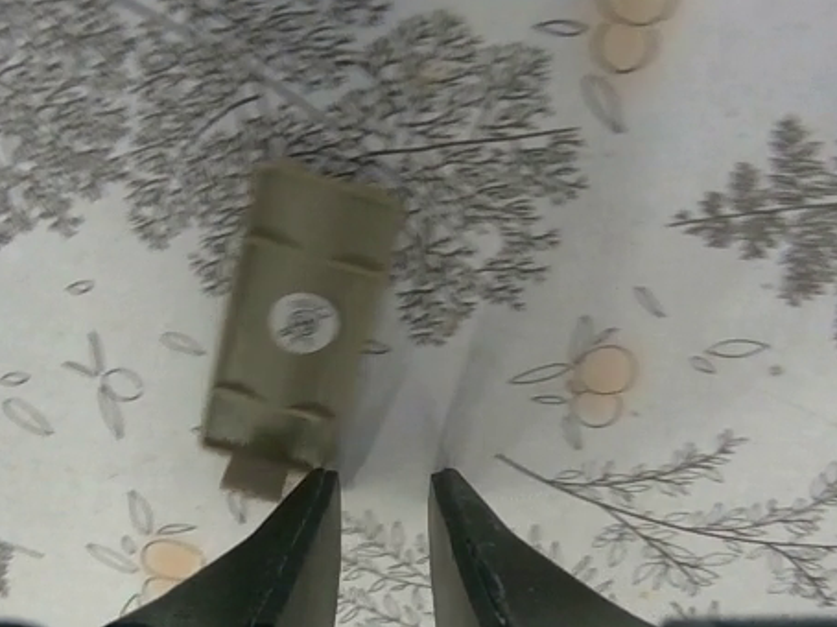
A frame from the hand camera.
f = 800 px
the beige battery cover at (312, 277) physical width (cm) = 2.4
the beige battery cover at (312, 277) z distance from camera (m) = 0.132
